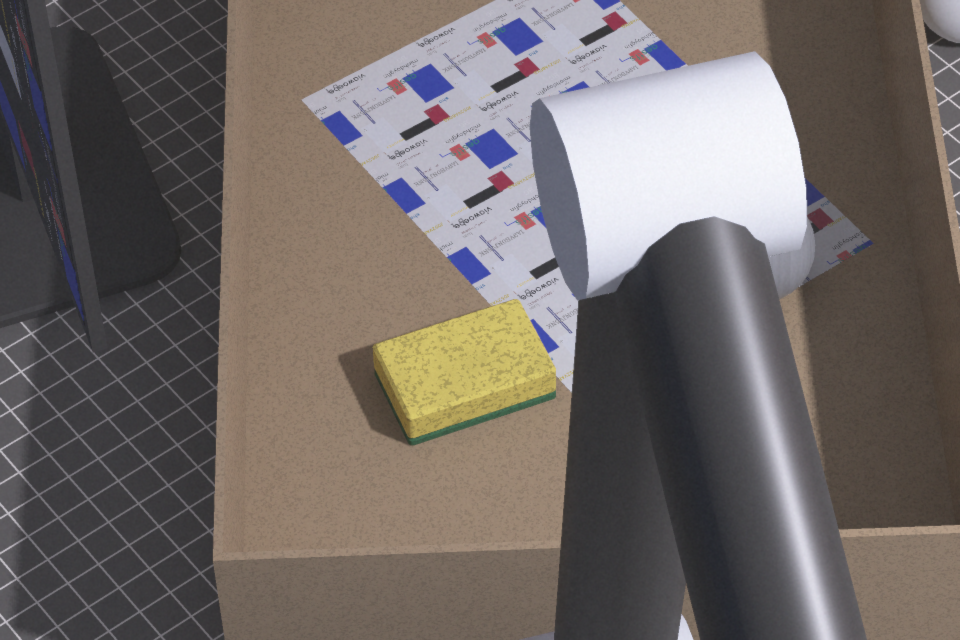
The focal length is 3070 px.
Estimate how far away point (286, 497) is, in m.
1.705
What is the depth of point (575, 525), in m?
1.293
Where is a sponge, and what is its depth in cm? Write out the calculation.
Location: (464, 371)
Endpoints: (386, 397), (543, 345)
Apparent size = √((543 - 386)² + (397 - 345)²) = 165 px
Real size ≈ 9.3 cm
Distance from the camera = focal length × real size / apparent size = 3070 × 9.3 / 165 = 173.0 cm
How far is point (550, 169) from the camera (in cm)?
110.3
